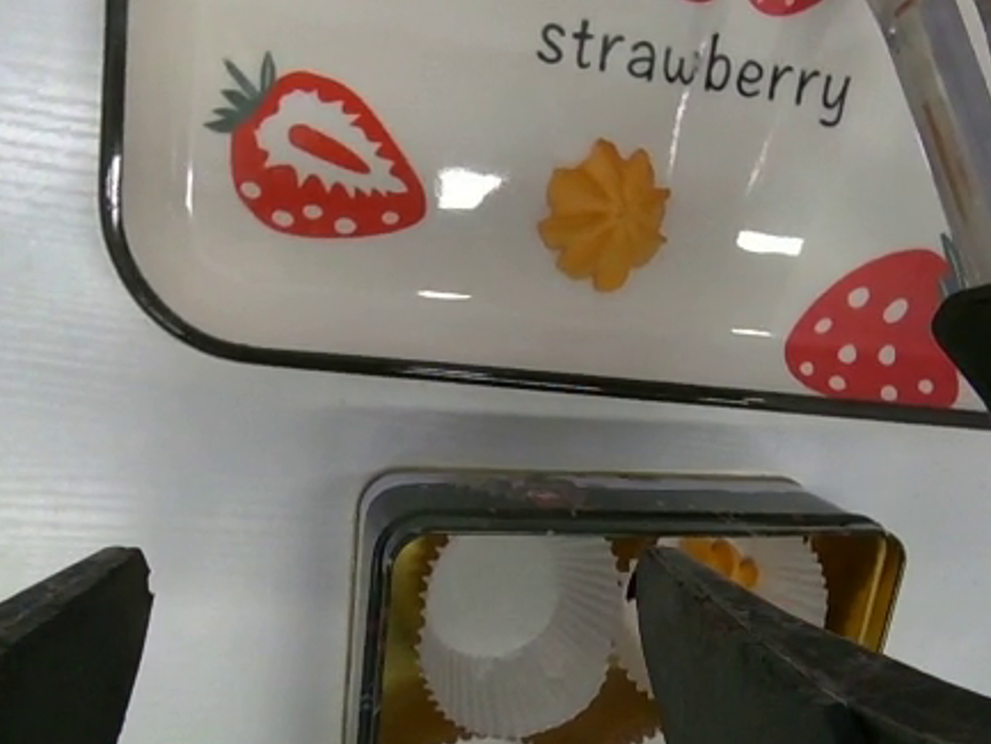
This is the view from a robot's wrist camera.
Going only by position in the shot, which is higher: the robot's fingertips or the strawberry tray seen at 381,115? The strawberry tray seen at 381,115.
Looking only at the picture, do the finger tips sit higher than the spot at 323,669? Yes.
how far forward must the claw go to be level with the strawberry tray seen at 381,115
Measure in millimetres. Roughly 167 mm.
